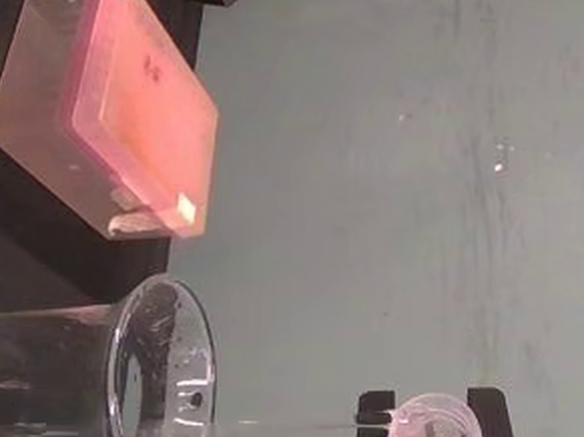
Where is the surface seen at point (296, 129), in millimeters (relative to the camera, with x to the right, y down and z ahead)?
(6, -109, 963)

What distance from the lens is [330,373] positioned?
2.716ft

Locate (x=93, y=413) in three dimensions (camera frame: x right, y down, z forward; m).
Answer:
(-0.036, 0.035, 0.154)

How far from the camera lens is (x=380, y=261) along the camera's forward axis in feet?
2.820

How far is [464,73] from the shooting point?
3.034 ft

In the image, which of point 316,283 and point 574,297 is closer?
point 574,297

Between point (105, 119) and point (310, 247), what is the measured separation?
0.551 m

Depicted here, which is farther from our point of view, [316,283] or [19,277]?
[316,283]

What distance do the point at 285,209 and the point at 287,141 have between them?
3.55 inches

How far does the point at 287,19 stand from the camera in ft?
3.411

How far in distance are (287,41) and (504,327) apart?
0.468m

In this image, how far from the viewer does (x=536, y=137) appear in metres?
0.866

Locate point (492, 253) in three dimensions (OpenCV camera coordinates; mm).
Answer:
(212, 38, 826)

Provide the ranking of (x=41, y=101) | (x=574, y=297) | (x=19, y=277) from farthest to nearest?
(x=574, y=297) > (x=19, y=277) > (x=41, y=101)

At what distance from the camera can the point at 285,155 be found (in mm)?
952

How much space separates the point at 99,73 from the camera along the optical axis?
0.360 m

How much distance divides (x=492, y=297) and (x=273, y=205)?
0.901ft

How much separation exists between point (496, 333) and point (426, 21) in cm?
41.1

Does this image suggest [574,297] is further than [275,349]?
No

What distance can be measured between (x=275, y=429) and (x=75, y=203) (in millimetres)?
472

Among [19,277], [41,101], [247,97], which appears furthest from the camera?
[247,97]

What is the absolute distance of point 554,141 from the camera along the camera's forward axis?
2.812 ft

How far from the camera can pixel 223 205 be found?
3.120ft
